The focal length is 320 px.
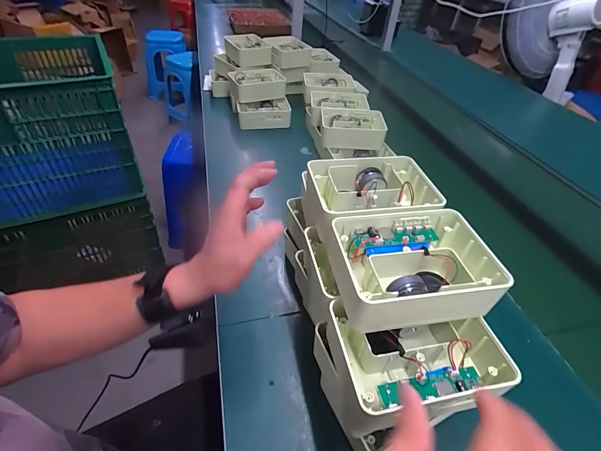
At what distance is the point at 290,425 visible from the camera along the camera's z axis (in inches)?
14.16

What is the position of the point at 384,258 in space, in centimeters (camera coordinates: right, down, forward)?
(8.1, 3.2, 31.2)

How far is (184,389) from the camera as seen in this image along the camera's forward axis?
0.57 m

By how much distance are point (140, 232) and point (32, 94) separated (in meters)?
0.55

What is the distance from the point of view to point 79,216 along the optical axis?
110.4 cm

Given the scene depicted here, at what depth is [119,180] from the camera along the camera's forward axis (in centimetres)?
108.6

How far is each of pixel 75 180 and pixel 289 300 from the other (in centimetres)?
91.6

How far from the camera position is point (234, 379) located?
1.293 ft

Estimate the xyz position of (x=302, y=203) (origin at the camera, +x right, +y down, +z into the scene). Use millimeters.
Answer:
(3, -35, 516)

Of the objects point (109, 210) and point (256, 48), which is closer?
point (256, 48)

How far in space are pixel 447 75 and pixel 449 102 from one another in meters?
0.42

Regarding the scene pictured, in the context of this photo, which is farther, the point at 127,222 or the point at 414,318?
the point at 127,222

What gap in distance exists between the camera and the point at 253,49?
0.95 metres

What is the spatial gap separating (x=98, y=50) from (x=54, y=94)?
44.2 cm

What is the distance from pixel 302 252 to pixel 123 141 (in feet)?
2.84

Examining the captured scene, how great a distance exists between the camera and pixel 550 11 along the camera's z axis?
1180mm

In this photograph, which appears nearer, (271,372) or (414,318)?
(414,318)

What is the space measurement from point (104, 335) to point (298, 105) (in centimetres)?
93.7

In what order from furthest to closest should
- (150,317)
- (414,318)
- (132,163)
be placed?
1. (132,163)
2. (150,317)
3. (414,318)

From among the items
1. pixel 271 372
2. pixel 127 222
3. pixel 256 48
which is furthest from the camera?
pixel 127 222

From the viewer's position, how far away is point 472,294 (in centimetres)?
27.0

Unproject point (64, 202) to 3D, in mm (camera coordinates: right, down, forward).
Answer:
(-757, -74, 1040)

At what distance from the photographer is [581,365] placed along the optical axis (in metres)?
0.46
